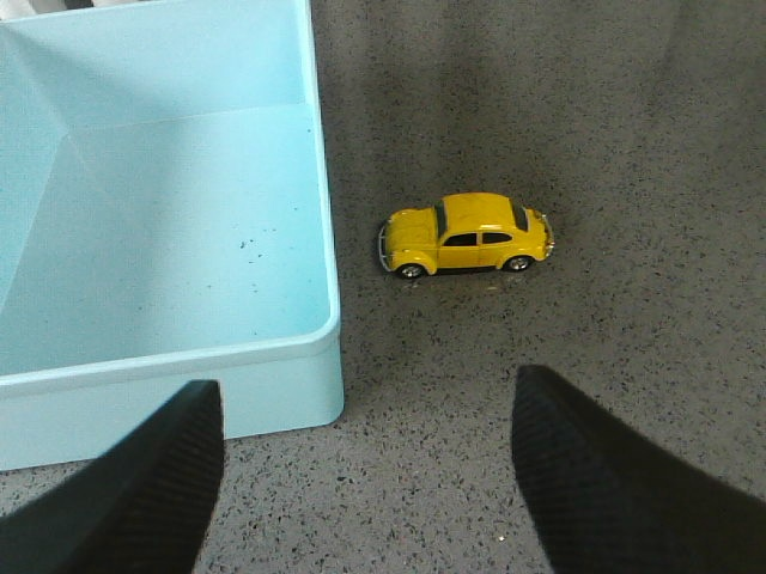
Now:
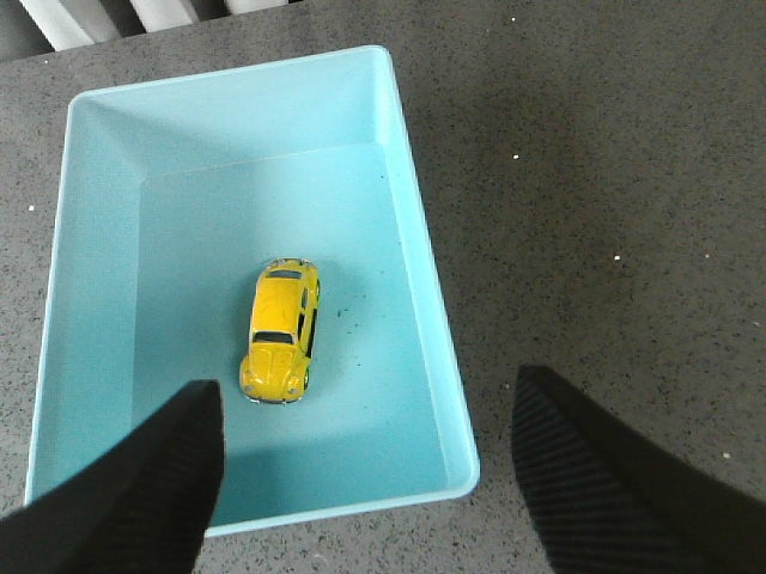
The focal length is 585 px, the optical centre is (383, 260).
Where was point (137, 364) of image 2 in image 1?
[15, 294]
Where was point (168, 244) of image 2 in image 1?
[77, 189]
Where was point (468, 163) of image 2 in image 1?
[399, 122]
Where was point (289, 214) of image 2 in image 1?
[208, 164]
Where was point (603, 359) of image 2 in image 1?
[528, 290]
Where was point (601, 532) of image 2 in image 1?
on the gripper
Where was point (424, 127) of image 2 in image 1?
[358, 95]
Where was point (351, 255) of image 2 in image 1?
[266, 198]
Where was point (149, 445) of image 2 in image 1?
on the gripper
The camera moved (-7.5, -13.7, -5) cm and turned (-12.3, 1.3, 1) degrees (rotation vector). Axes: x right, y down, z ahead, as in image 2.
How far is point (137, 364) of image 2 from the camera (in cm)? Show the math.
In image 1: (15, 294)
Lens distortion: small
Corrected for the turn = (15, 294) rotated by (12.3, -1.3, -1) degrees = (-8, 174)
Shift in y = 174 - 364 = -190 px
Pixels from centre = 174 - 260 = -86 px
Depth = (focal length × move down - pixels from centre × move ahead) / shift = (585 × (-13.7) - (-86) × (-5)) / (-190) = (-8014.5 - 430) / (-190) = -8444.5 / (-190) = 44.4 cm
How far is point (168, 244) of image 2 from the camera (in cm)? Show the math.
In image 1: (77, 189)
Lens distortion: small
Corrected for the turn = (77, 189) rotated by (12.3, -1.3, -1) degrees = (41, 60)
Shift in y = 60 - 244 = -184 px
Pixels from centre = 60 - 260 = -200 px
Depth = (focal length × move down - pixels from centre × move ahead) / shift = (585 × (-13.7) - (-200) × (-5)) / (-184) = (-8014.5 - 1000) / (-184) = -9014.5 / (-184) = 49.0 cm
